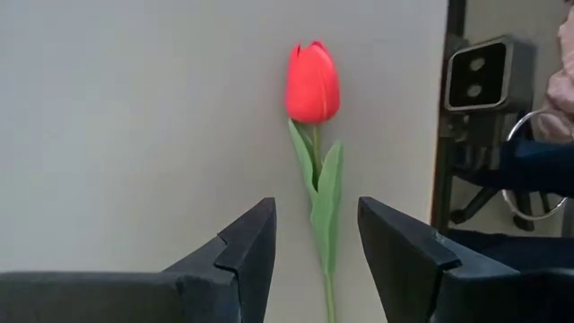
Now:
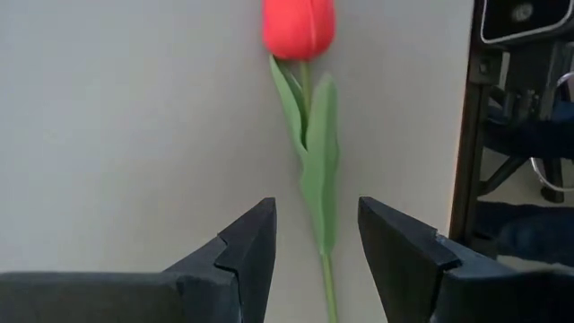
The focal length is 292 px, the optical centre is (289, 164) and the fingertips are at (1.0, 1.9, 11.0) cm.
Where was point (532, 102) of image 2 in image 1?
[485, 155]
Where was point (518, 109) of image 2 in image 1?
[476, 158]
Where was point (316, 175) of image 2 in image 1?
[322, 211]
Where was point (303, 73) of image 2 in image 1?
[314, 132]
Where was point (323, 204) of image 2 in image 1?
[327, 233]
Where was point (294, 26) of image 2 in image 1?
[311, 101]
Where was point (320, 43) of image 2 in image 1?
[329, 114]
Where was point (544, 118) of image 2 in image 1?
[494, 168]
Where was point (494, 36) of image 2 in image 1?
[457, 104]
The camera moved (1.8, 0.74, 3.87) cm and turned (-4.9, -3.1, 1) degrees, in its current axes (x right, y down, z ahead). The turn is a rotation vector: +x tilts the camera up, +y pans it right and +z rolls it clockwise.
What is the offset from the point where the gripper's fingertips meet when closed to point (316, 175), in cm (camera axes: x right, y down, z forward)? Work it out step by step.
Same point in image 1: (322, 211)
Lens distortion: small
Corrected for the turn = (322, 211) rotated by (4.9, 3.1, -1) degrees = (338, 185)
Disparity in x = 338 - 316 = 22 px
Pixels from centre = 338 - 289 = 49 px
Depth = (focal length * move right - pixels from centre * move ahead) / disparity = (292 * 1.8 - 49 * 3.87) / 22 = (525.6 - 189.63) / 22 = 335.97 / 22 = 15.3 cm
Right of the camera = (x - centre x) * depth / focal length = (316 - 289) * 15.3 / 292 = 1.4 cm
Down from the camera = (y - centre y) * depth / focal length = (175 - 164) * 15.3 / 292 = 0.6 cm
Offset = (right, down, depth) - fingertips = (1.4, 0.6, 15.3) - (1.0, 1.9, 11.0) = (0.4, -1.3, 4.3) cm
Would closing now pinch that exact spot? no
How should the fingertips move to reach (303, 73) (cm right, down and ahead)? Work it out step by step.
Same point in image 1: (314, 132)
Lens distortion: small
Corrected for the turn = (314, 132) rotated by (4.9, 3.1, -1) degrees = (330, 106)
Disparity in y = 106 - 73 = 33 px
Pixels from centre = 106 - 164 = -58 px
Depth = (focal length * move down - pixels from centre * move ahead) / disparity = (292 * 0.74 - (-58) * 3.87) / 33 = (216.08 - (-224.46)) / 33 = 440.54 / 33 = 13.3 cm
Right of the camera = (x - centre x) * depth / focal length = (303 - 289) * 13.3 / 292 = 0.6 cm
Down from the camera = (y - centre y) * depth / focal length = (73 - 164) * 13.3 / 292 = -4.1 cm
Offset = (right, down, depth) - fingertips = (0.6, -4.1, 13.3) - (1.0, 1.9, 11.0) = (-0.4, -6.0, 2.3) cm
Would closing now pinch that exact spot? no
